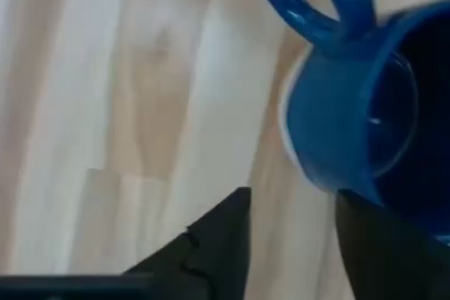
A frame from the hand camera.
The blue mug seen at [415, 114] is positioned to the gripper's right.
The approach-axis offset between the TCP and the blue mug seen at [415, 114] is 12.2 cm.
